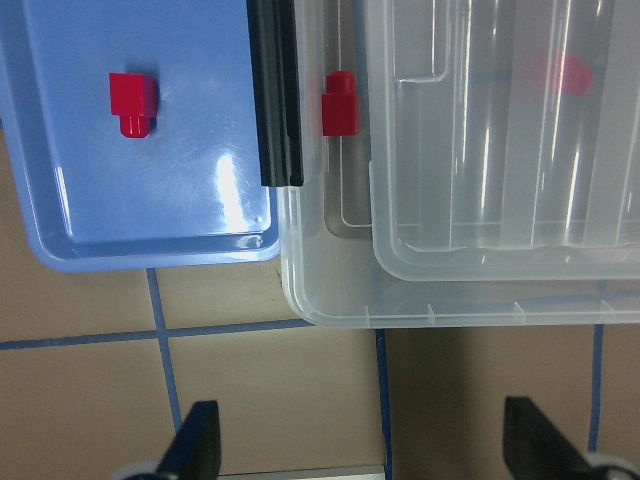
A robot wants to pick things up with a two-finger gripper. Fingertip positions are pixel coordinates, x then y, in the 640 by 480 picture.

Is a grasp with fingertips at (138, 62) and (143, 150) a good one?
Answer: Yes

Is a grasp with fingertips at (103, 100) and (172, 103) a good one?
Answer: Yes

